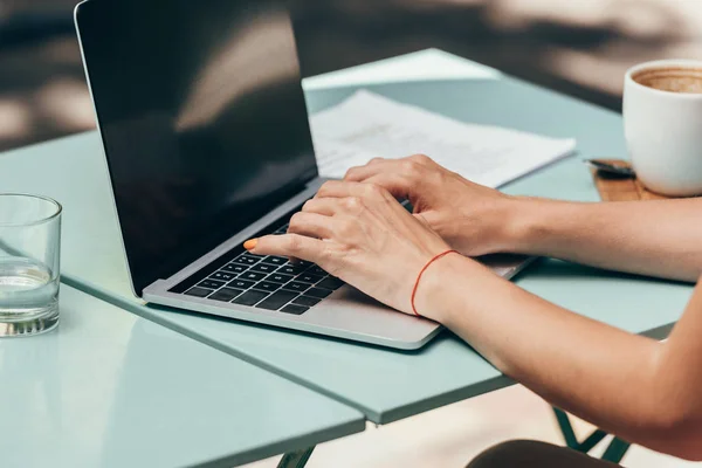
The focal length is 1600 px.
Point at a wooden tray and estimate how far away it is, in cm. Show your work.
Position in the image: (621, 186)
Edges: (592, 174), (665, 199)
Apparent size = sqrt((665 - 592)**2 + (199 - 174)**2) = 77 px
Actual size ~ 6.8 cm
Depth = focal length * actual size / apparent size = 1600 * 6.8 / 77 = 141.3 cm
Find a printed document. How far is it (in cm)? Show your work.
Position in the image: (425, 137)
Edges: (312, 128), (572, 151)
Apparent size = sqrt((572 - 312)**2 + (151 - 128)**2) = 261 px
Actual size ~ 24.7 cm
Depth = focal length * actual size / apparent size = 1600 * 24.7 / 261 = 151.4 cm
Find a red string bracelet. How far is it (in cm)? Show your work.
Position in the image: (422, 272)
Edges: (412, 310), (447, 250)
Apparent size = sqrt((447 - 412)**2 + (310 - 250)**2) = 69 px
Actual size ~ 5.1 cm
Depth = focal length * actual size / apparent size = 1600 * 5.1 / 69 = 118.3 cm
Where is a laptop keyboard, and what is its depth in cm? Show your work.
Position in the image: (268, 283)
Edges: (186, 290), (343, 284)
Apparent size = sqrt((343 - 186)**2 + (290 - 284)**2) = 157 px
Actual size ~ 11.8 cm
Depth = focal length * actual size / apparent size = 1600 * 11.8 / 157 = 120.3 cm
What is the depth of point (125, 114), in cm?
119.0
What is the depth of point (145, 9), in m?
1.220
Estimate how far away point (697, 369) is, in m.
1.045
